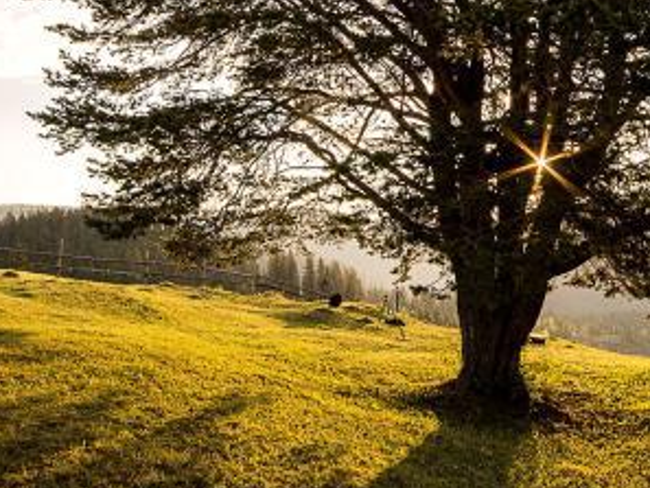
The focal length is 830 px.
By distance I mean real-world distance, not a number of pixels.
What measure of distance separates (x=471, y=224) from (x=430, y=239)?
2.30 feet

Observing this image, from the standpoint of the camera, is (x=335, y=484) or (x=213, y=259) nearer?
(x=335, y=484)

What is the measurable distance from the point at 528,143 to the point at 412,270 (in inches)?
137

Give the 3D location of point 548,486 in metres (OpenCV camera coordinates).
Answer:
(3.06, 3.37, 11.14)

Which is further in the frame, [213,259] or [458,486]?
[213,259]

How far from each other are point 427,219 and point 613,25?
4.26m

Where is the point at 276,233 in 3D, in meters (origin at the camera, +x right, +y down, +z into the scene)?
(-0.82, -0.21, 16.21)

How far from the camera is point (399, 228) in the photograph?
41.3ft

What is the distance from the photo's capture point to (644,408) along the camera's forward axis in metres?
17.0

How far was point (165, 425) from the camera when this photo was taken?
12.5 m

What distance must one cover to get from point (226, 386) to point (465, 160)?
6881mm

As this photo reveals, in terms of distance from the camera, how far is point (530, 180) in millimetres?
10997

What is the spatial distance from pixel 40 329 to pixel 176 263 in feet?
18.8

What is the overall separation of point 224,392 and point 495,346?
16.2ft

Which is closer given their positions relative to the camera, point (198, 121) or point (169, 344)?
point (198, 121)

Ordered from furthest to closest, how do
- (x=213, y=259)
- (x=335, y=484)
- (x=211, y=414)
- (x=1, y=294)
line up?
(x=1, y=294), (x=213, y=259), (x=211, y=414), (x=335, y=484)

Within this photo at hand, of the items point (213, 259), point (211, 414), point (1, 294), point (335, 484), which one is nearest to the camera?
point (335, 484)

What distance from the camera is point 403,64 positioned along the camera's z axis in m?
14.6

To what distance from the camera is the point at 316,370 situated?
19.7 m

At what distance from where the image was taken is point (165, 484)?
395 inches

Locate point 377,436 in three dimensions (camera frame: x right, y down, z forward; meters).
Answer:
(0.85, 3.00, 13.11)

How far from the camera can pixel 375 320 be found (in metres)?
47.2

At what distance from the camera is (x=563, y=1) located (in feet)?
30.9
